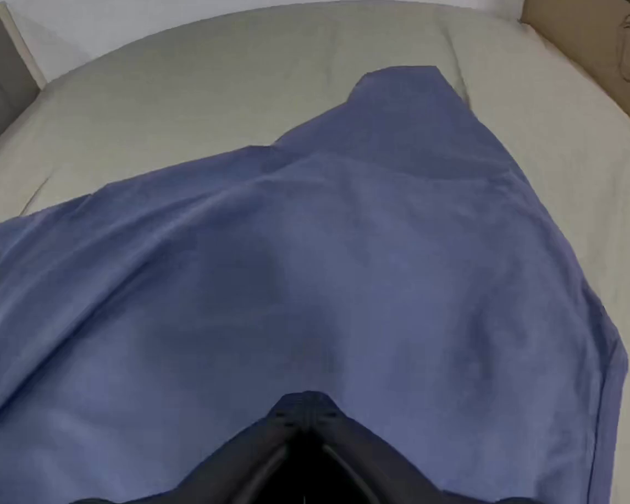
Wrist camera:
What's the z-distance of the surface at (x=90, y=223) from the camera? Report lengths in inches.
9.5 inches
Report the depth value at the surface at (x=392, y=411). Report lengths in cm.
14.3 centimeters
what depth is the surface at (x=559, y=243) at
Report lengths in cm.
18.7 centimeters
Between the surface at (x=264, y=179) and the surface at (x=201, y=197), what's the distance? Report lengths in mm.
54 millimeters
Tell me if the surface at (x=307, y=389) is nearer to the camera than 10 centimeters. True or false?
False
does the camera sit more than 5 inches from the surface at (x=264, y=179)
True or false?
True
